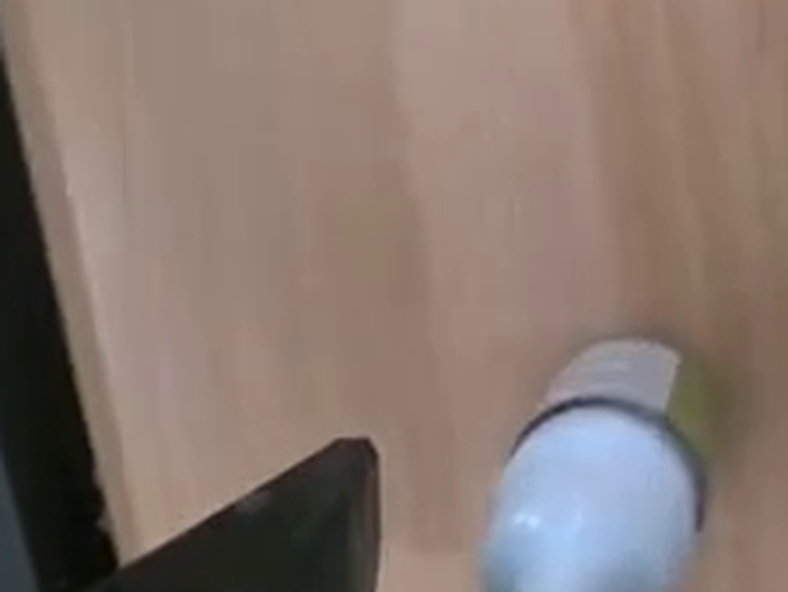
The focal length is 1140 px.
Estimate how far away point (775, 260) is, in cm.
11.5
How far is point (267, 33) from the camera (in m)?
0.12
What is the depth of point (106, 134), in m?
0.13
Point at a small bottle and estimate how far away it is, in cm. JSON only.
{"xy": [597, 499], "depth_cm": 8.6}
